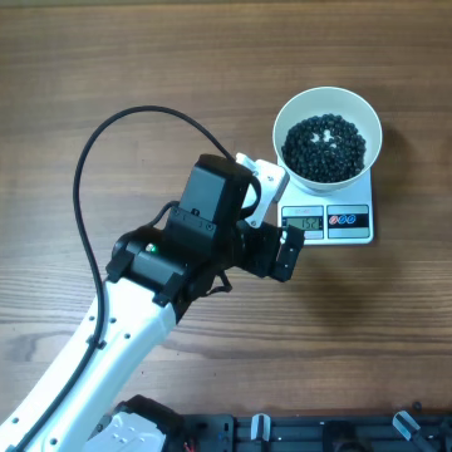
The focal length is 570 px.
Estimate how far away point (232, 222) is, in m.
0.583
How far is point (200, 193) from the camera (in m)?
0.547
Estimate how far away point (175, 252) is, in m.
0.513
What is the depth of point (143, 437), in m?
0.642
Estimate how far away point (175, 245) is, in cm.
52.1
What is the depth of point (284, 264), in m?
0.683
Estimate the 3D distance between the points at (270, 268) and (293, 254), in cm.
3.1
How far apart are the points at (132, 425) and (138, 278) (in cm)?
24.7
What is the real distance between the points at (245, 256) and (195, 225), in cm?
11.2
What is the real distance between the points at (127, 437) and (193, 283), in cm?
23.3
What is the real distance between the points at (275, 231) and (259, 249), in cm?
3.1
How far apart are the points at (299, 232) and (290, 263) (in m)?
0.037
